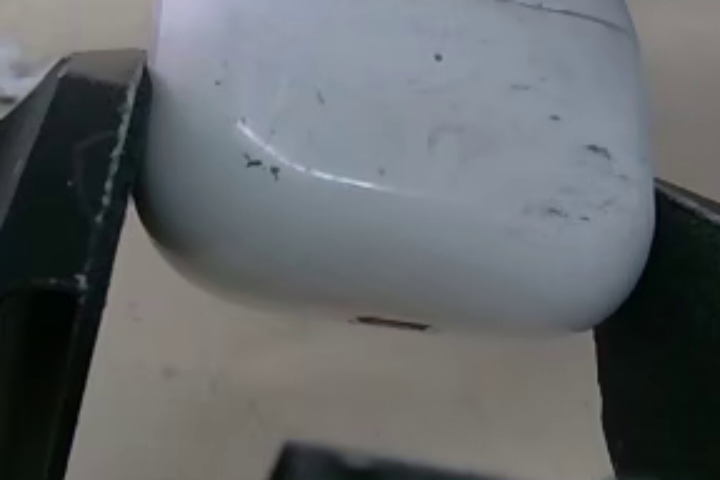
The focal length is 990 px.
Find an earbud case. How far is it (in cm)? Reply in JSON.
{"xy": [383, 106], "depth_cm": 8.6}
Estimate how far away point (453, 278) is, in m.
0.083
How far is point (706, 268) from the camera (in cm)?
8.3
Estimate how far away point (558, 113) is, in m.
0.089
